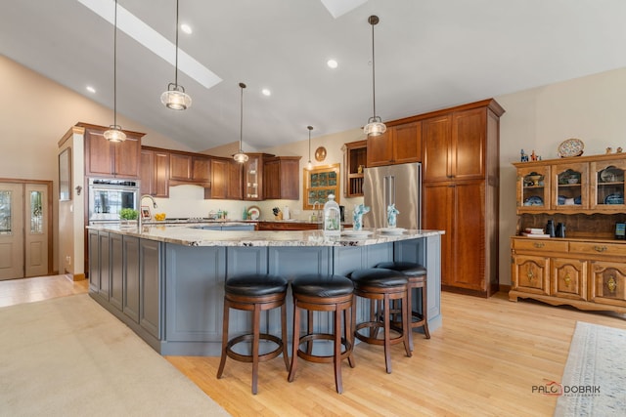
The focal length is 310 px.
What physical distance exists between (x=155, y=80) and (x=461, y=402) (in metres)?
6.31

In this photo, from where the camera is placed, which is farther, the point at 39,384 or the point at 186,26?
the point at 186,26

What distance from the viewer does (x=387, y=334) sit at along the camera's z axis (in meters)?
2.22

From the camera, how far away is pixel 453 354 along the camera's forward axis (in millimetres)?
2510

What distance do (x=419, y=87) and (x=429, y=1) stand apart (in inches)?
53.7

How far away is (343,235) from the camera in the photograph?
2.50 m

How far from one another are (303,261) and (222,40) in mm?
3458

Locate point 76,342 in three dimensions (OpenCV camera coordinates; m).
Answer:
(-2.09, 1.18, 2.73)

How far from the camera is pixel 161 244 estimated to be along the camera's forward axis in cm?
249

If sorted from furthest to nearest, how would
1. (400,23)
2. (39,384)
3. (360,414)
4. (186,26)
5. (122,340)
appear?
(186,26)
(400,23)
(122,340)
(39,384)
(360,414)

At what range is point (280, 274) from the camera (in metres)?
2.44

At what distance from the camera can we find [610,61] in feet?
11.6

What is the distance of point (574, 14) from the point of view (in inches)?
120

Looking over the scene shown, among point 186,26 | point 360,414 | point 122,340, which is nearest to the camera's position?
point 360,414

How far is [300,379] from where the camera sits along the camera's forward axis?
2119mm

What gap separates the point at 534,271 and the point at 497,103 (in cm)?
228

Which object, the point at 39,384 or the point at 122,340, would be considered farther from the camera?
the point at 122,340

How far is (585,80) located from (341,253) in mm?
3864

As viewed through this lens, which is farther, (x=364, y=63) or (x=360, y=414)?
(x=364, y=63)

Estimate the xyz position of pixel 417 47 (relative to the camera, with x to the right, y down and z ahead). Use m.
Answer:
(1.25, -1.93, 3.70)

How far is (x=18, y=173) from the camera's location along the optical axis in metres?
5.99

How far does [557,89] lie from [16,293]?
312 inches

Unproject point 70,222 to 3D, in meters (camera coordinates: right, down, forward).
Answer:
(-4.13, 0.23, 5.27)
